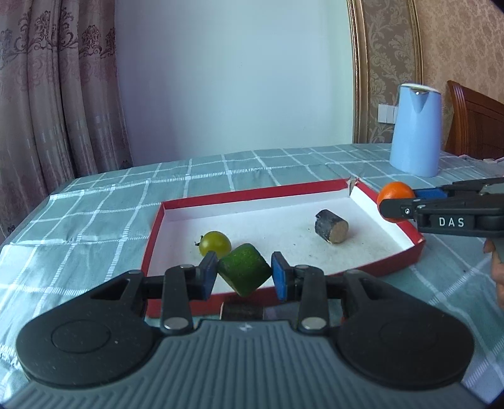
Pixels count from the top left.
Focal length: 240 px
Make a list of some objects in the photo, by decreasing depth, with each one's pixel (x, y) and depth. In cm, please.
light blue kettle: [415, 148], 46.8 cm
dark cylindrical block: [333, 228], 26.7 cm
green tomato: [216, 241], 25.5 cm

